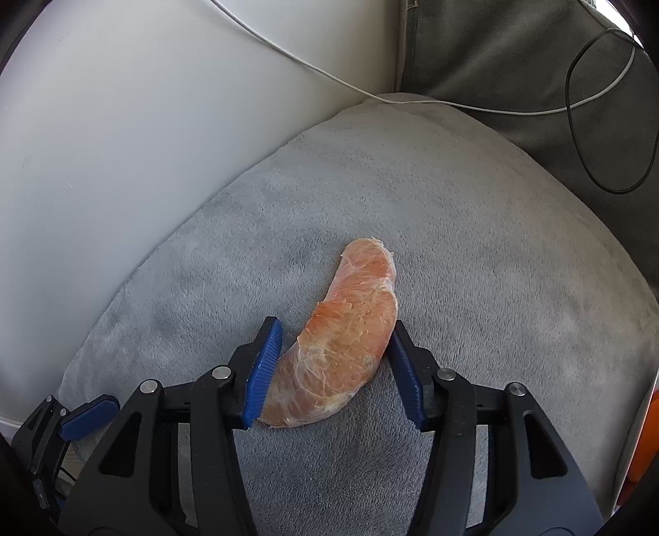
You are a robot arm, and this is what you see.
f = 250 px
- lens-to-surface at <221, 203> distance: 16.3 centimetres
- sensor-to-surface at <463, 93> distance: 19.5 centimetres
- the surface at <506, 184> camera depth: 15.6 centimetres
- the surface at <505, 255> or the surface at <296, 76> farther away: the surface at <296, 76>
